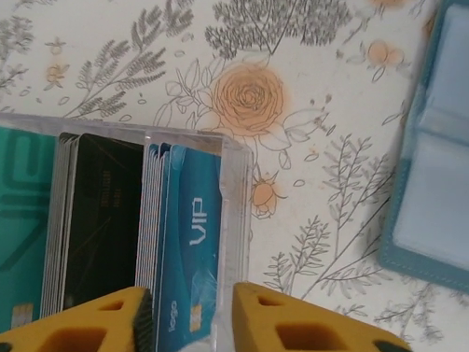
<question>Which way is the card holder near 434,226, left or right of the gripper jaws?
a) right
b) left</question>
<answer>a</answer>
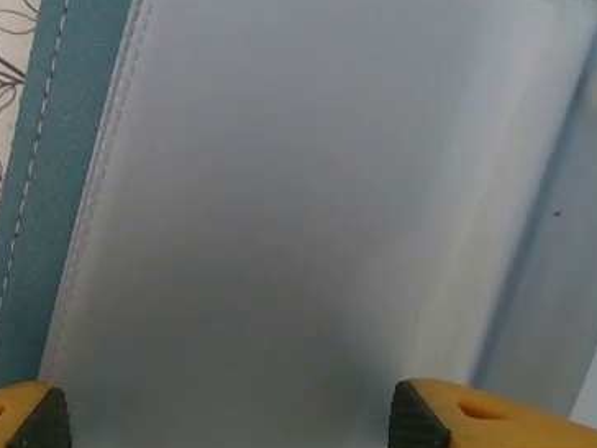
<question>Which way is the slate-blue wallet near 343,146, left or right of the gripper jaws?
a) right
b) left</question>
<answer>a</answer>
